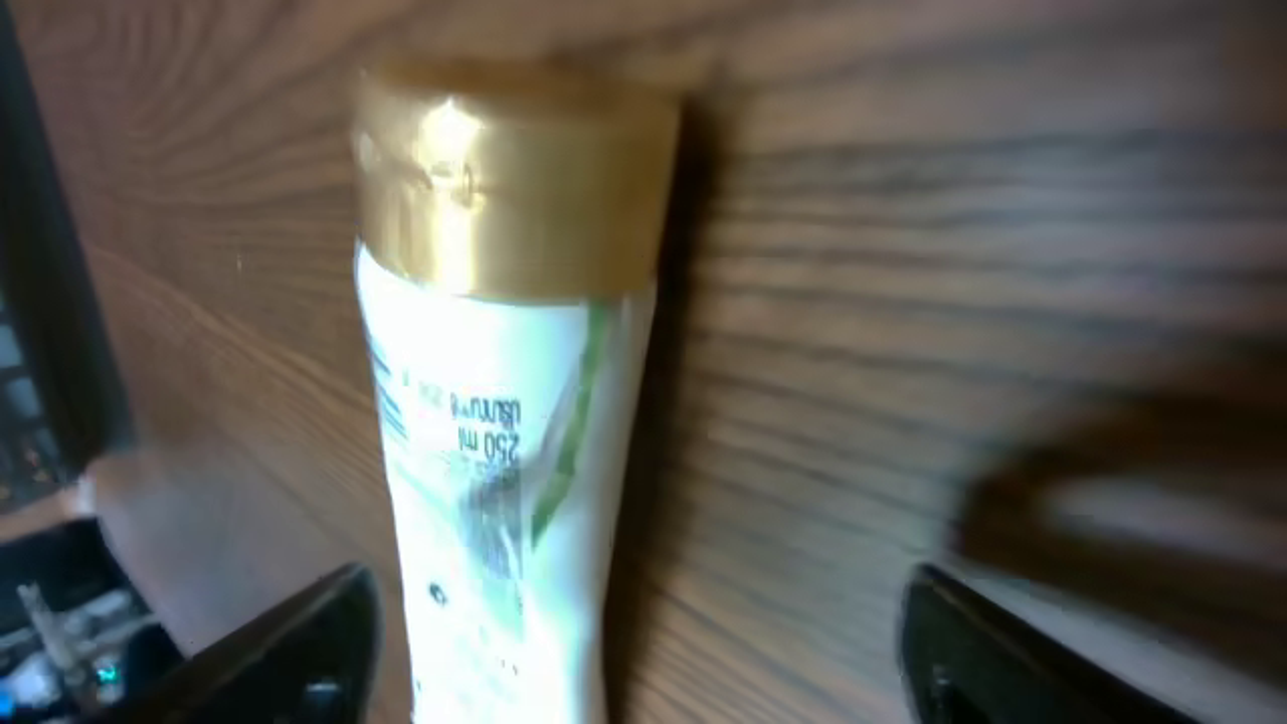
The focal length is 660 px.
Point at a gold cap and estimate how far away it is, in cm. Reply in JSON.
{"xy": [515, 153], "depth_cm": 8.1}
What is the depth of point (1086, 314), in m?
0.08
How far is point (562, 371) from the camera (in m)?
0.10
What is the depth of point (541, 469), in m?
0.10
